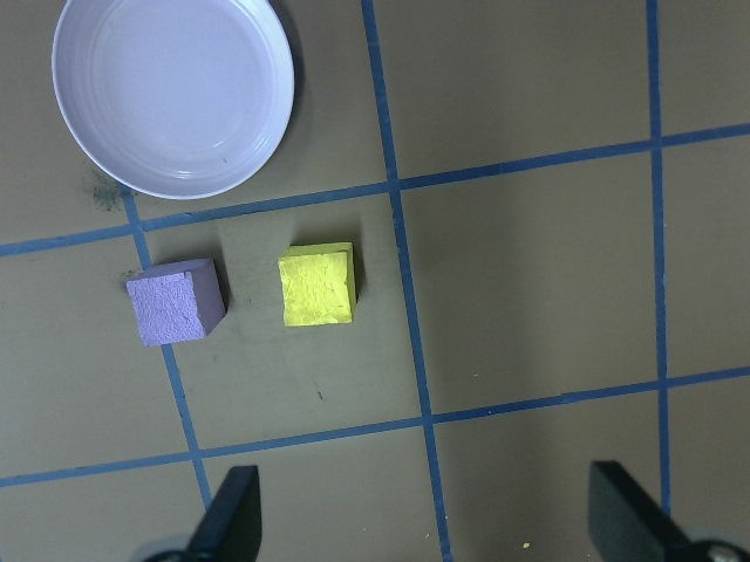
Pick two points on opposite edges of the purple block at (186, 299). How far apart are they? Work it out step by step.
True size ≈ 7.5 cm
Endpoints: (134, 313), (220, 291)
Size in the image = √((220 - 134)² + (313 - 291)²) = 89 px
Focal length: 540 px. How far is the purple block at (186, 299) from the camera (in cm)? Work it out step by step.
Depth = focal length × true size / size in the image = 540 × 7.5 / 89 = 45.5 cm
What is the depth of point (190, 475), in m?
0.562
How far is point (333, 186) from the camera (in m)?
0.495
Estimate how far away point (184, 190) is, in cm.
47.5
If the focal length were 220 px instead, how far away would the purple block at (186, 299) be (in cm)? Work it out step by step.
Depth = focal length × true size / size in the image = 220 × 7.5 / 89 = 18.5 cm
